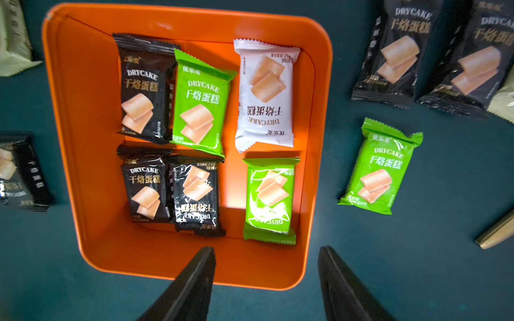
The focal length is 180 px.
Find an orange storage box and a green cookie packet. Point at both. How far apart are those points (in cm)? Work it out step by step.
Orange storage box: at (124, 246), depth ≈ 17.4 cm
Green cookie packet: at (270, 186), depth ≈ 17.2 cm
Gap across the image ≈ 15.2 cm
Depth gap = 17.4 − 17.2 = 0.2 cm
Distance = √(gap across the image² + depth gap²) = √(15.2² + 0.2²) = 15.2 cm
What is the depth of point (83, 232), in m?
0.148
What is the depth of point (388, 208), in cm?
17.5
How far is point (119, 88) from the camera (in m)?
0.172
